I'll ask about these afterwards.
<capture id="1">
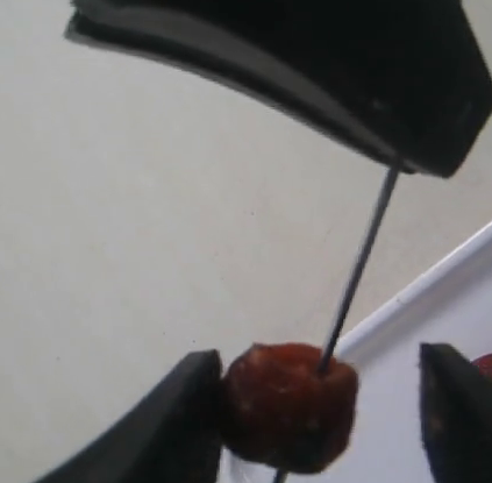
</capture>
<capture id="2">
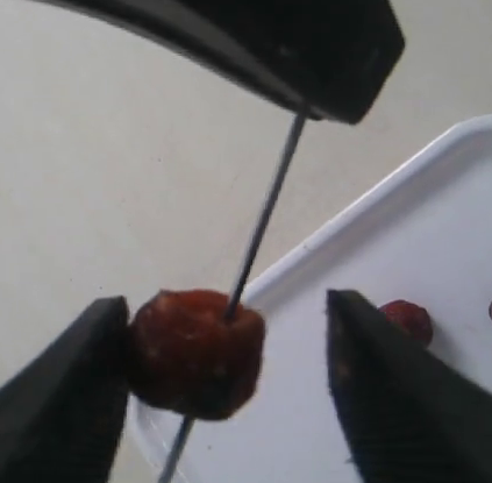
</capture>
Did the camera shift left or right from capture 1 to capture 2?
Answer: right
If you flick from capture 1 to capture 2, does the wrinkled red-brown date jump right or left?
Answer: left
